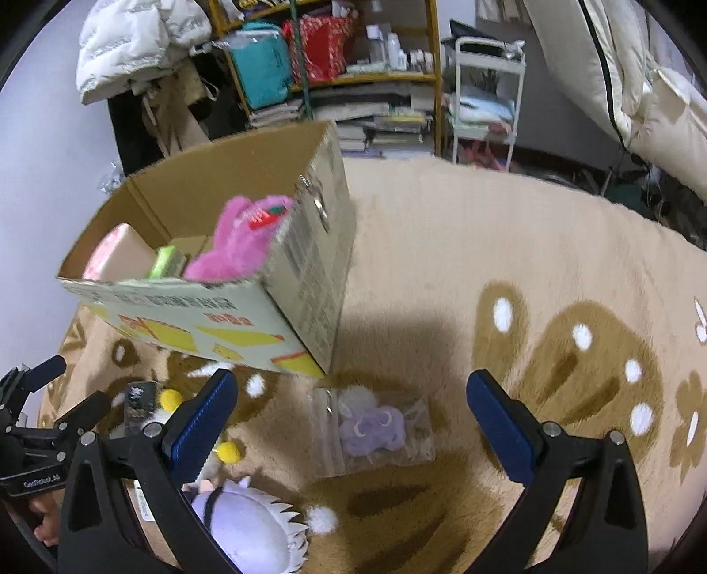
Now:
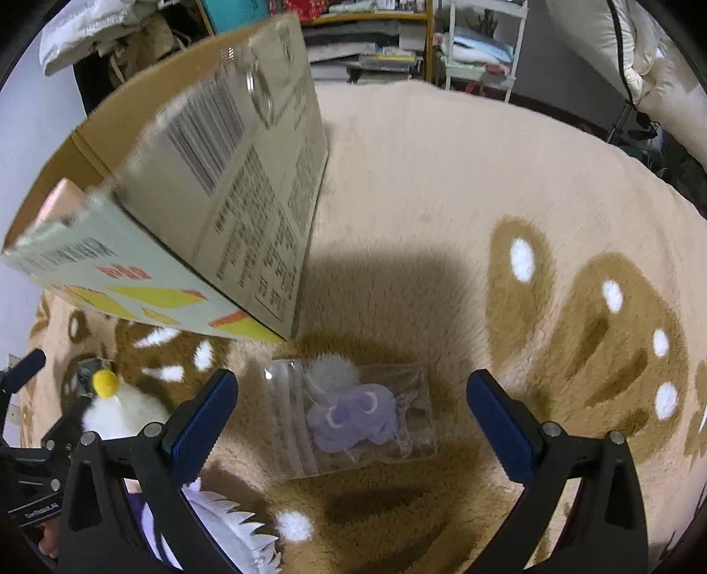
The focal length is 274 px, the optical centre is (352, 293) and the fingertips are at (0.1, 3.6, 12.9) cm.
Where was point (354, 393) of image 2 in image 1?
[374, 412]
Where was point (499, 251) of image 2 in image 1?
[485, 309]
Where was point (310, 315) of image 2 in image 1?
[343, 357]
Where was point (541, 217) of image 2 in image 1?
[523, 278]
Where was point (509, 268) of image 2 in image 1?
[491, 321]
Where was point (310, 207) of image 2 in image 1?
[343, 277]
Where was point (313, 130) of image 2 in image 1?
[345, 216]
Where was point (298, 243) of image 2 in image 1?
[336, 304]
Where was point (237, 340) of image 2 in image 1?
[286, 374]
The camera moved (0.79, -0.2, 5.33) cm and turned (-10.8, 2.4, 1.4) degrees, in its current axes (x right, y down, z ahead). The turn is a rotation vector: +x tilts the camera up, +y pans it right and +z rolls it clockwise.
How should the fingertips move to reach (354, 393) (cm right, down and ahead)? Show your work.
Match in image 1: (374, 412)
Lens distortion: too large to triangulate
Depth ~ 11.8 cm
Right of the camera ~ 0.1 cm
Down from the camera ~ 4.6 cm
From the fingertips = (right, down, depth) - fingertips = (0.1, 4.6, 11.8) - (0.1, 3.6, 12.9) = (0.0, 1.0, -1.1) cm
Between the fingers? yes
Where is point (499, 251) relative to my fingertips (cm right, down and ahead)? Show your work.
Match in image 1: (485, 309)
Lens distortion: too large to triangulate
Depth ~ 14.2 cm
Right of the camera ~ 8.7 cm
Down from the camera ~ -2.4 cm
From the fingertips = (right, down, depth) - fingertips = (8.7, -2.4, 14.2) - (0.1, 3.6, 12.9) = (8.6, -6.0, 1.3) cm
Between the fingers? no
